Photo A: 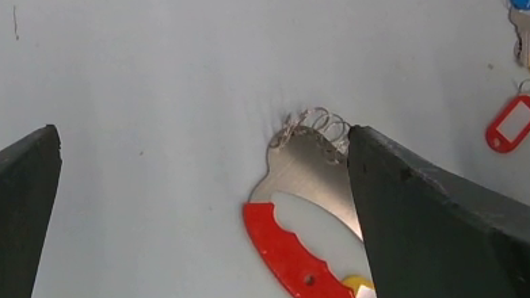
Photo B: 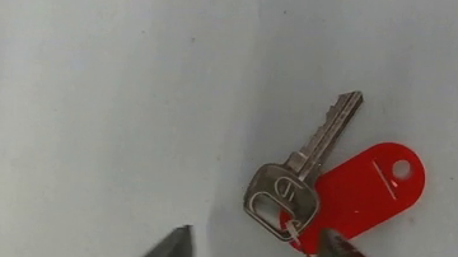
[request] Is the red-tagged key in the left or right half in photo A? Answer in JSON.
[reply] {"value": "right"}
